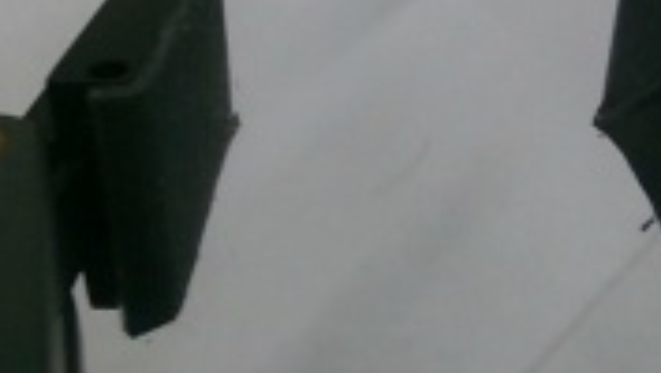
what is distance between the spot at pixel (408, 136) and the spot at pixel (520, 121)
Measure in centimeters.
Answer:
2.7cm
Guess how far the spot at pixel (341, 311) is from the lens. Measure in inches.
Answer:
6.8in
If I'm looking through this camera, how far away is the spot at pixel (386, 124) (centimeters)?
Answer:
19.0cm
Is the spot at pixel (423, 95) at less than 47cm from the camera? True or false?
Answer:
true
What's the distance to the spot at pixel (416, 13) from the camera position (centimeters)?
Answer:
20.4cm
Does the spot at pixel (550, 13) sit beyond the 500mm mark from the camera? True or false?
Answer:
false
